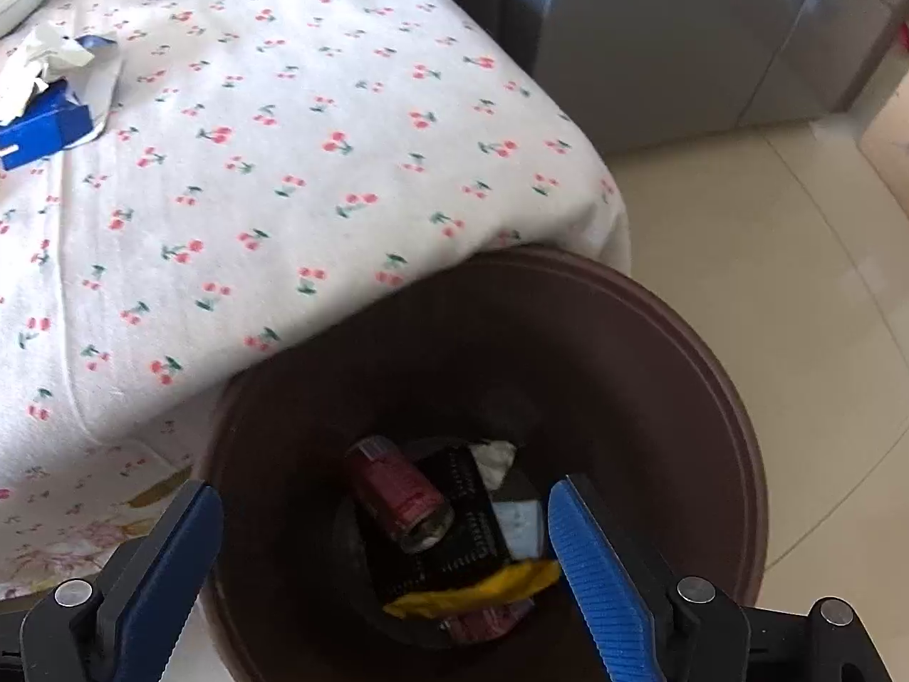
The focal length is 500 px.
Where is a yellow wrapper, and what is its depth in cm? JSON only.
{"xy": [481, 584], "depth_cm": 31.8}
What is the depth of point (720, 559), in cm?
18.1
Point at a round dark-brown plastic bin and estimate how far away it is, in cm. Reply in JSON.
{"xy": [709, 369], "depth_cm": 20.4}
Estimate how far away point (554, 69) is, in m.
0.399
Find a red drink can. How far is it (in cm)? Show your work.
Pixel: (398, 489)
Endpoints: (370, 515), (421, 472)
Size in pixels = √((421 − 370)² + (515 − 472)²) = 67 px
Actual size ≈ 4.7 cm
Distance from the camera = focal length × actual size ÷ size in pixels = 500 × 4.7 ÷ 67 = 35.1 cm
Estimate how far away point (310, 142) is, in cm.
22.7
